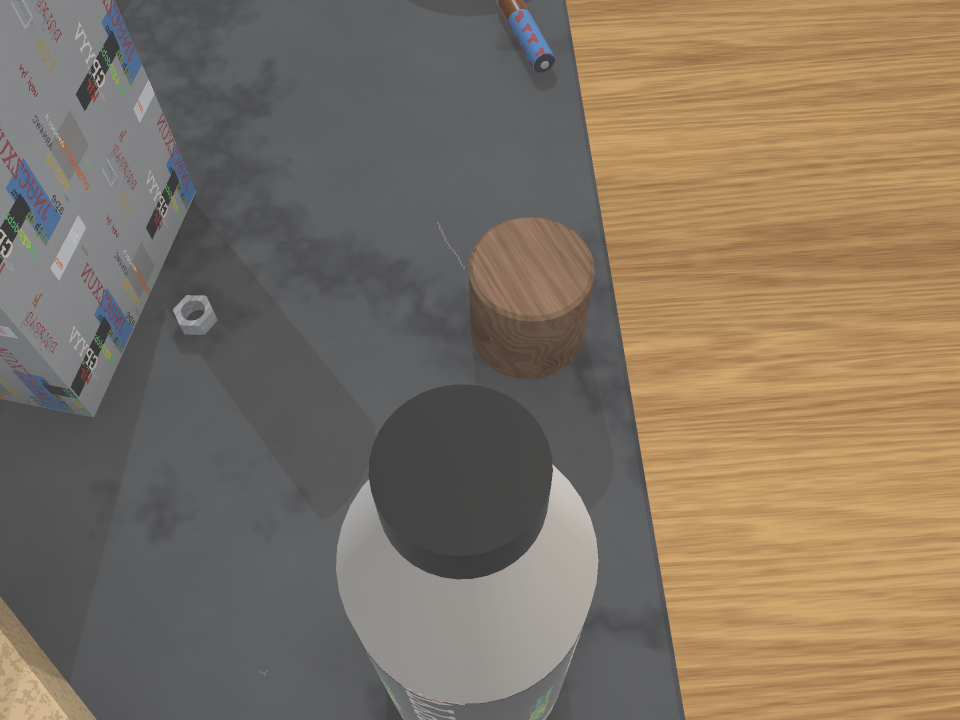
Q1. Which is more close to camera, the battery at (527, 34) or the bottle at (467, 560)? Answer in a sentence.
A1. The bottle sits closer.

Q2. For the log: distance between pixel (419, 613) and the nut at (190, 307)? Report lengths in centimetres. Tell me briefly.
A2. About 21.2 centimetres, straight-line.

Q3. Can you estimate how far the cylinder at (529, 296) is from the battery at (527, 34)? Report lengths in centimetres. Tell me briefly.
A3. Around 15.7 centimetres.

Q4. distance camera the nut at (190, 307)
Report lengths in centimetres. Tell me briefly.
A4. About 34.9 centimetres.

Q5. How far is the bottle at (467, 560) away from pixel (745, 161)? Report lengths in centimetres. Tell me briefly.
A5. Approximately 137.2 centimetres.

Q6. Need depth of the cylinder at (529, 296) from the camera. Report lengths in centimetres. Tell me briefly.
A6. Approximately 30.3 centimetres.

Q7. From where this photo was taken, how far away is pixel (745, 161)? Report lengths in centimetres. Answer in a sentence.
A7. Pixel (745, 161) sits about 142.0 centimetres away.

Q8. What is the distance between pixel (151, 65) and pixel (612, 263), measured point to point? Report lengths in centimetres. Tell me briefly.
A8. Around 97.7 centimetres.

